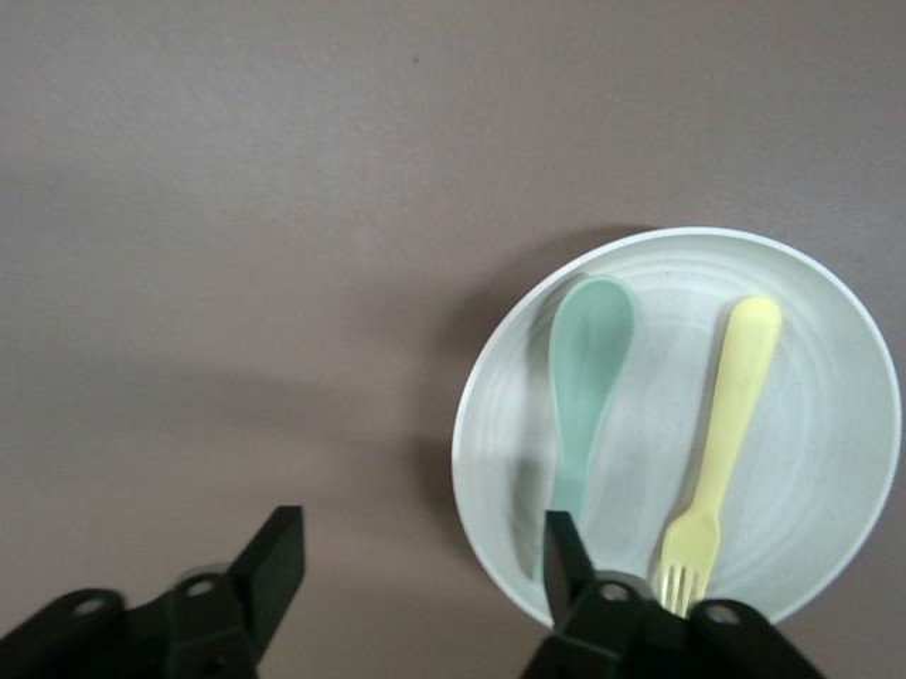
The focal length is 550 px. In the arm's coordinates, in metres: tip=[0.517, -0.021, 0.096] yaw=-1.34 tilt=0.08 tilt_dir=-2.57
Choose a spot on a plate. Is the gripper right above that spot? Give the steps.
Plate: pixel (813, 474)
Spot straight below the gripper: (430, 439)
Offset right in the picture ≈ 0.190 m
Offset up in the picture ≈ -0.022 m
Picture right, in the arm's axes = (cos(yaw), sin(yaw)) = (cos(-1.34), sin(-1.34)) = (0.229, -0.973)
Picture up, in the arm's axes = (-sin(yaw), cos(yaw)) = (0.973, 0.229)
Move = offset right × picture right + offset up × picture up = 0.190 × (0.229, -0.973) + (-0.022) × (0.973, 0.229) = (0.022, -0.190) m
New position = tip + move = (0.517, -0.021) + (0.022, -0.190) = (0.539, -0.211) m
Distance to move = √(0.022² + (-0.190)²) = 0.191 m
Lined up (within 0.02 m)? 0.191 ≥ 0.02, so no
